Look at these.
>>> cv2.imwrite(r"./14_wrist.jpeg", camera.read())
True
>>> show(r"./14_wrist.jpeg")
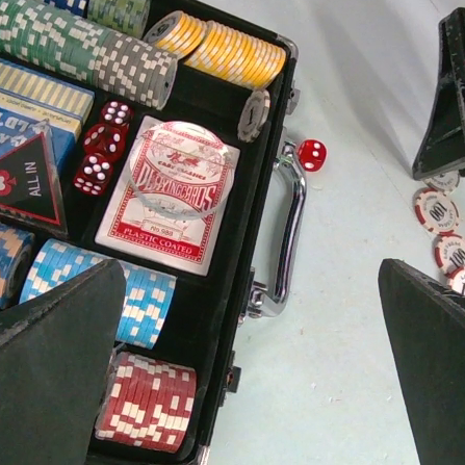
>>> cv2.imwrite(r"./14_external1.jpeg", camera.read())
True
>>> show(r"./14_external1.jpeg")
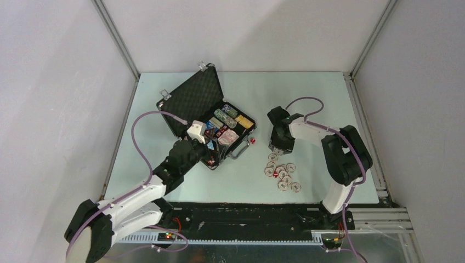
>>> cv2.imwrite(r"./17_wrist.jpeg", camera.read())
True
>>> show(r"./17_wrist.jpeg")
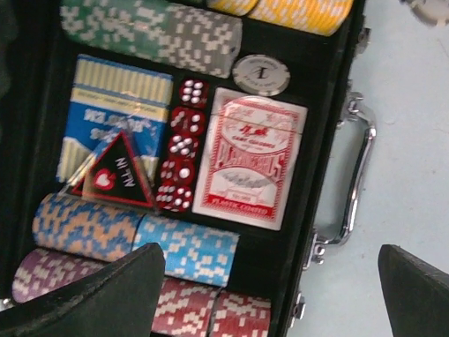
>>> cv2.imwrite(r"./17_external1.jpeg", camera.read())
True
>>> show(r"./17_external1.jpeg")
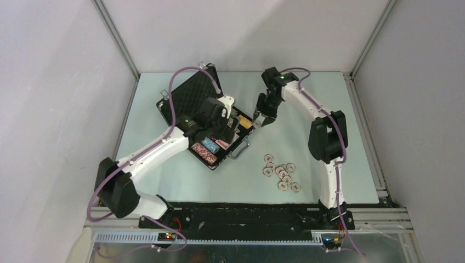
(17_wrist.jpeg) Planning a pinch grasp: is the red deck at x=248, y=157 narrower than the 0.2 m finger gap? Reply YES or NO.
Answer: YES
